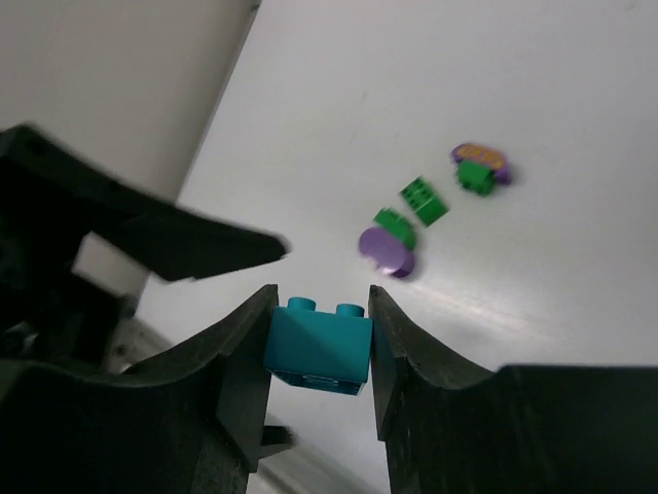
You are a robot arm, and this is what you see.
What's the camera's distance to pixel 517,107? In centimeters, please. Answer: 43.4
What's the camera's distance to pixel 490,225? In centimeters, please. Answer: 41.8
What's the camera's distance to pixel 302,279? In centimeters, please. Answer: 52.4
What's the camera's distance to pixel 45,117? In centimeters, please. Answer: 57.7
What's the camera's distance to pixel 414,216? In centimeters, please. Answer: 46.5
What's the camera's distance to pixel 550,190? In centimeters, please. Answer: 39.6
